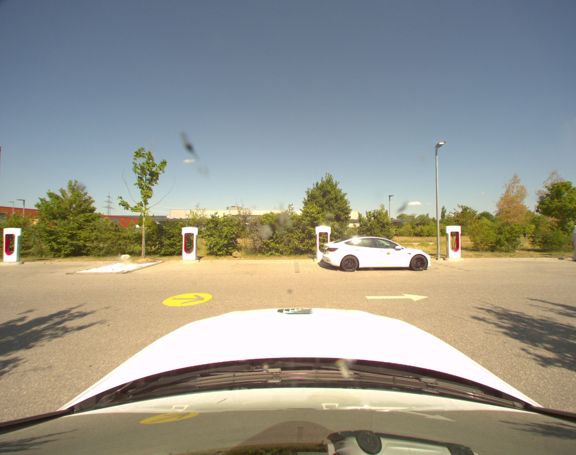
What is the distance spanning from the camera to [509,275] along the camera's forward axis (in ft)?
25.1

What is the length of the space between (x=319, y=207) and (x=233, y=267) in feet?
27.5

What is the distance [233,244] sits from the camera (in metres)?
14.0

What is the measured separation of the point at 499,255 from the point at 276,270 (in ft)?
41.5

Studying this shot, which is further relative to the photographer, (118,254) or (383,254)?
(118,254)

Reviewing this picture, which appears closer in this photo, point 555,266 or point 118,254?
point 555,266

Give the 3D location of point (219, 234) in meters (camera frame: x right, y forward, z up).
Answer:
(-4.63, 13.71, -0.55)

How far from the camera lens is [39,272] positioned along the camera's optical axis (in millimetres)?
8861

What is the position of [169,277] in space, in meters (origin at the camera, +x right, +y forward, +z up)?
(-4.31, 7.60, -1.79)

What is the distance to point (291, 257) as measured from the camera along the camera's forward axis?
12575mm

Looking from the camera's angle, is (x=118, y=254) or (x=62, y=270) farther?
(x=118, y=254)

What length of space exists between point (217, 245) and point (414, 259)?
10737mm

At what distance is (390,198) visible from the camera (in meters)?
23.2

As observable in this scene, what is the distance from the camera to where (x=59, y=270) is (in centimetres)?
946

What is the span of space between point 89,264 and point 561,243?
27.7 m

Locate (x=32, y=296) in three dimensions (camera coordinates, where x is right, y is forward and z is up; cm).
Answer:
(-635, 528, -170)

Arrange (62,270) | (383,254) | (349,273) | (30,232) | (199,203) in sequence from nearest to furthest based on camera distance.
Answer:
(349,273) → (383,254) → (62,270) → (30,232) → (199,203)

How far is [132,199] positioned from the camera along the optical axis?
1137 cm

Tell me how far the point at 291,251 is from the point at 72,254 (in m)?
14.2

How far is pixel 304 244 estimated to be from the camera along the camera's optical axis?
13.7 m

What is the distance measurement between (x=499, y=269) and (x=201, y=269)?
12.6 m

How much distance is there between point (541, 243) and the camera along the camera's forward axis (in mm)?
14097

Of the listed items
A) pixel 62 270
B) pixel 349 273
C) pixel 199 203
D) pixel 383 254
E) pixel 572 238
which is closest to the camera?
pixel 349 273
